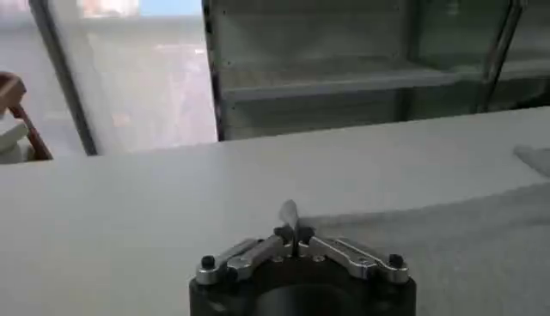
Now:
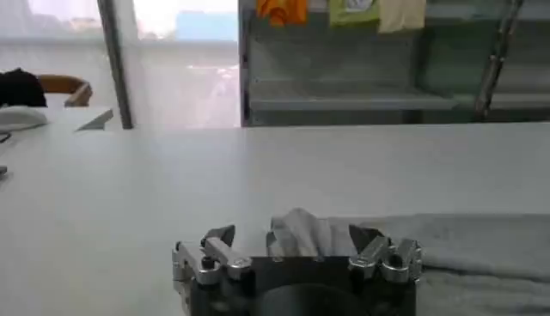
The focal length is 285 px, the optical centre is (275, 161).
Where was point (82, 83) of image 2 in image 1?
[10, 79]
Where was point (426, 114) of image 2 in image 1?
[422, 90]
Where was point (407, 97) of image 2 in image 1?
[403, 73]
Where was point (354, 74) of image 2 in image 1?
[339, 48]
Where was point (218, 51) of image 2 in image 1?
[180, 31]
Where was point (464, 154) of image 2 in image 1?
[532, 166]
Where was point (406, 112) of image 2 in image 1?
[399, 88]
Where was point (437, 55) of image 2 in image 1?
[433, 21]
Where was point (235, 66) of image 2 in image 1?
[202, 49]
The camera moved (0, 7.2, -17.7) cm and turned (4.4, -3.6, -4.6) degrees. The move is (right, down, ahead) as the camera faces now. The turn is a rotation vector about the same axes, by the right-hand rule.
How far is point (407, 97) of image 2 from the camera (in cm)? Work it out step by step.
Match in image 1: (403, 73)
Lens distortion: small
With the camera's turn undone = (403, 73) rotated by (-4.4, 3.6, 4.6) degrees = (428, 105)
Disparity in x = 428 - 407 = 21 px
Pixels from centre = 428 - 275 = 153 px
Depth = (focal length × move right - pixels from centre × move ahead) / disparity = (285 × 0 - 153 × (-17.7)) / 21 = (0 - (-2708.1)) / 21 = 2708.1 / 21 = 129.0 cm
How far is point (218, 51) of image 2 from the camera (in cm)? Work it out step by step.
Match in image 1: (180, 31)
Lens distortion: small
With the camera's turn undone = (180, 31) rotated by (-4.4, 3.6, 4.6) degrees = (211, 52)
Disparity in x = 211 - 218 = -7 px, too small to triangulate
Depth ≈ 158.5 cm
